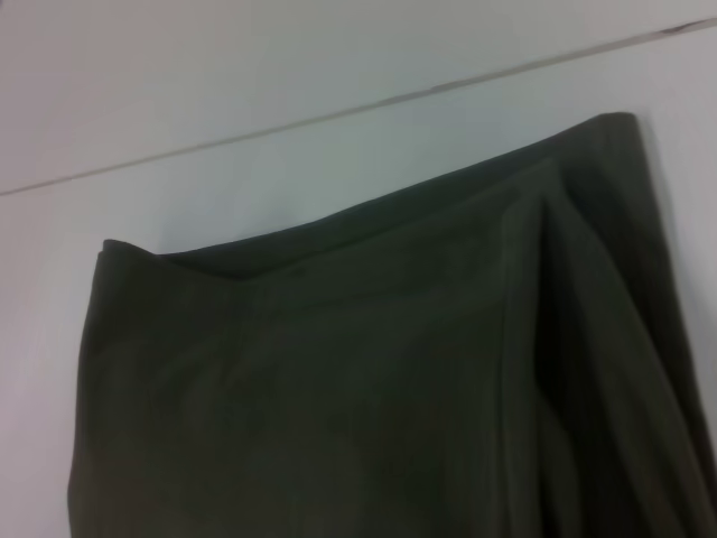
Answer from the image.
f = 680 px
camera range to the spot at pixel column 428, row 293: 30.2 centimeters
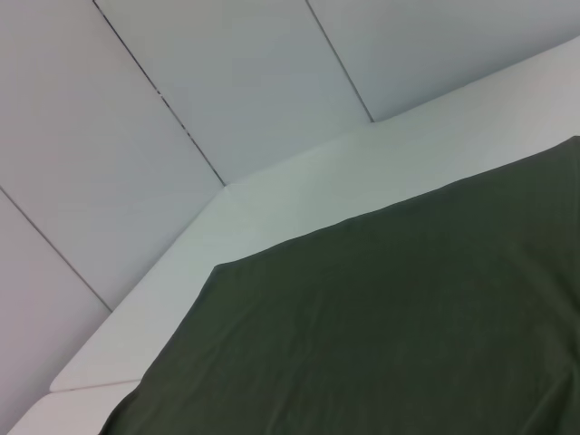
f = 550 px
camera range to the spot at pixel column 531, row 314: 39.3 centimeters
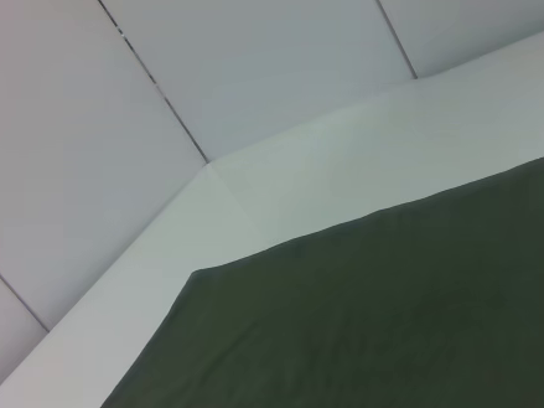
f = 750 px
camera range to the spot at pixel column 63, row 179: 101.8 centimeters
